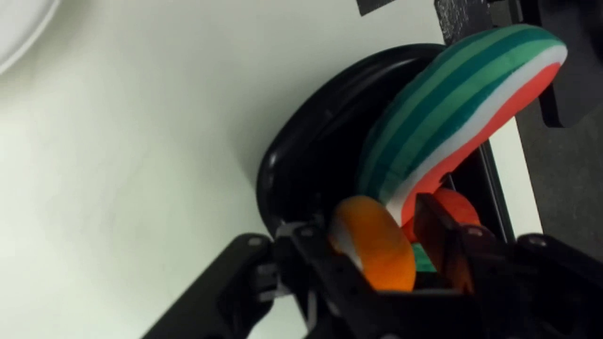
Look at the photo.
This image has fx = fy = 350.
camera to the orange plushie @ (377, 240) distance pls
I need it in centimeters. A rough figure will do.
15 cm.

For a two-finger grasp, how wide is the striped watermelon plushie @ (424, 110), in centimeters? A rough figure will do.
4 cm.

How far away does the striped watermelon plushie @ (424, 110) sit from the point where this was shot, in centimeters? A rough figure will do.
16 cm.

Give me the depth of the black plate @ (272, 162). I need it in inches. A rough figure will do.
6 in.

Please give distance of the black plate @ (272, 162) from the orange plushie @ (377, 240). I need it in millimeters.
59 mm.

